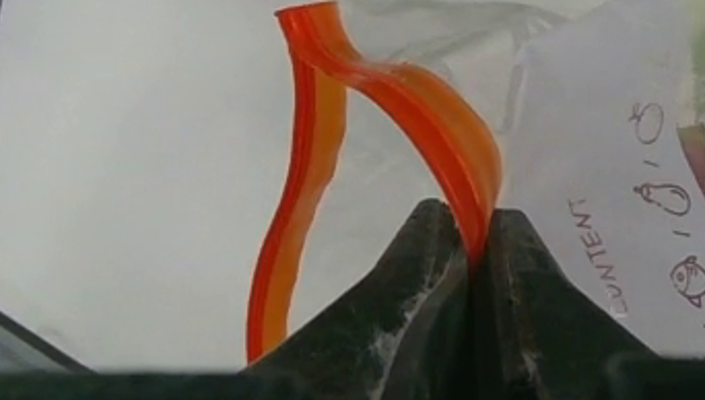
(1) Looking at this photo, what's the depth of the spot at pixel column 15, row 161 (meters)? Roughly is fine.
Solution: Approximately 0.69 meters.
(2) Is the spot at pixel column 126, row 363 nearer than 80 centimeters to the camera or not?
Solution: Yes.
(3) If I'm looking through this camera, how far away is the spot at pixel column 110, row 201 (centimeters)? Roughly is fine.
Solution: Approximately 61 centimeters.
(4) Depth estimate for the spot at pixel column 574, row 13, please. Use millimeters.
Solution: Approximately 396 millimeters.
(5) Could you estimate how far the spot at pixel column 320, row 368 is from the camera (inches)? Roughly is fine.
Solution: Approximately 3 inches.
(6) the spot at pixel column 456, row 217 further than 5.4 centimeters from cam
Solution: Yes.
